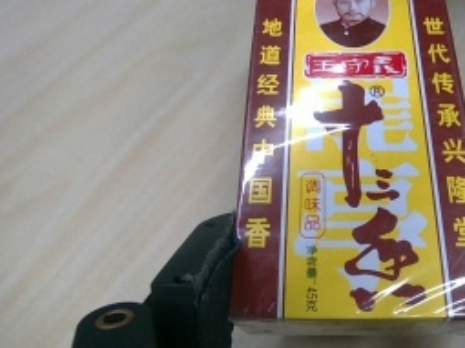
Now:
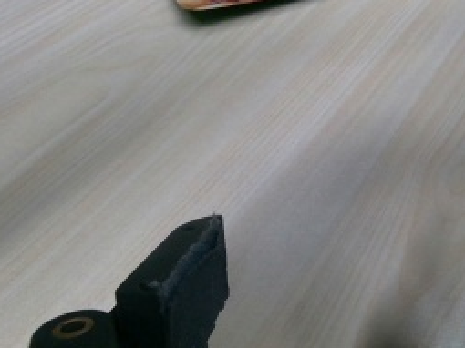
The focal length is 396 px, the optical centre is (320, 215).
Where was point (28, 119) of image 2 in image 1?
[121, 103]
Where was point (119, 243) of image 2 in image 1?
hidden
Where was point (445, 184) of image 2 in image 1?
out of view
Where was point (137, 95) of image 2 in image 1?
[222, 72]
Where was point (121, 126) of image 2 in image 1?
[210, 106]
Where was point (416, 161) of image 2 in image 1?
out of view
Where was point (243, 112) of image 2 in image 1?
hidden
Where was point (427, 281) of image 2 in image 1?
out of view
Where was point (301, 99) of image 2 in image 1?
hidden
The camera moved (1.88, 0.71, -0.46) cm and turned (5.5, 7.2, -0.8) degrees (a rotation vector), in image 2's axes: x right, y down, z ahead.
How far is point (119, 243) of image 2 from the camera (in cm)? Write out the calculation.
In image 1: hidden, so can't triangulate
Depth ≈ 14.4 cm
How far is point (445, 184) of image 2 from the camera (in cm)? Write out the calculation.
In image 1: out of view, so can't triangulate
Depth ≈ 16.2 cm
